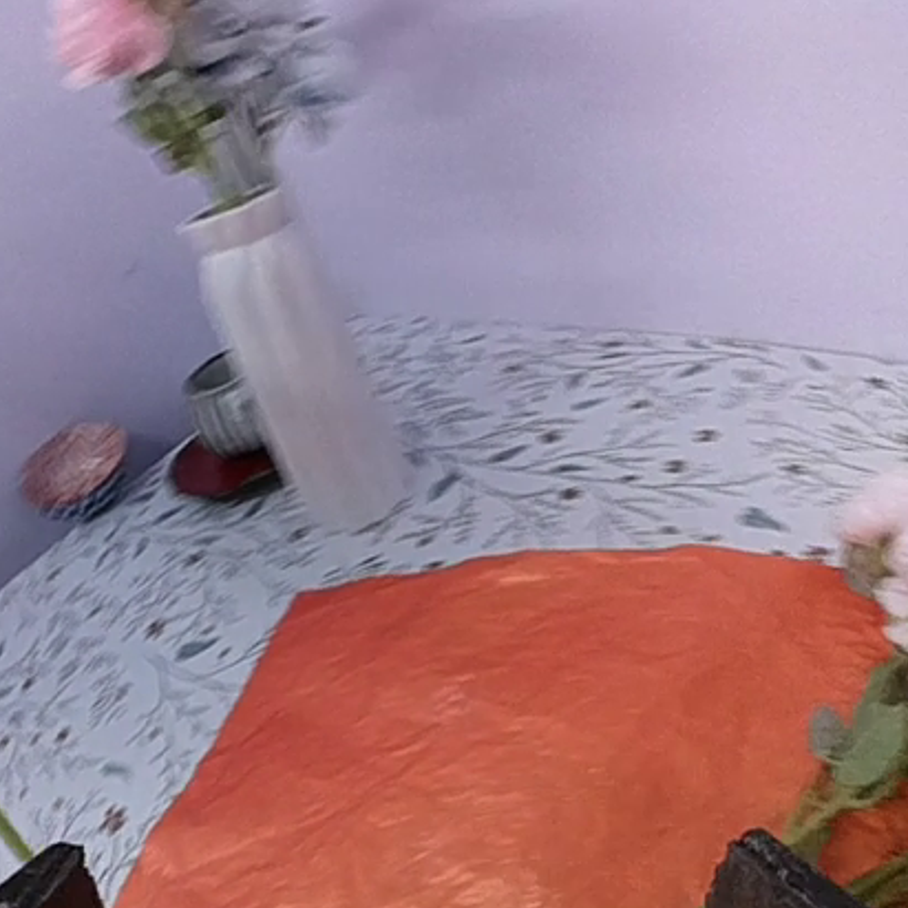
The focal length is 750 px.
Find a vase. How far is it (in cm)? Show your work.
Position in the image: (332, 440)
Opposite edges: (250, 386), (353, 339)
Size in the image = √((353 - 250)² + (386 - 339)²) = 113 px
Physical size ≈ 7.3 cm
Distance = focal length · physical size / size in the image = 750 · 7.3 / 113 = 48.5 cm
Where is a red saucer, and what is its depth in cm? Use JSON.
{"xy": [208, 476], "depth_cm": 65.3}
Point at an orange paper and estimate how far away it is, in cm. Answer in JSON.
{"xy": [484, 772], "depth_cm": 32.6}
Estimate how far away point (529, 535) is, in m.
0.473
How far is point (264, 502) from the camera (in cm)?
61.2
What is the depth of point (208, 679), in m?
0.462
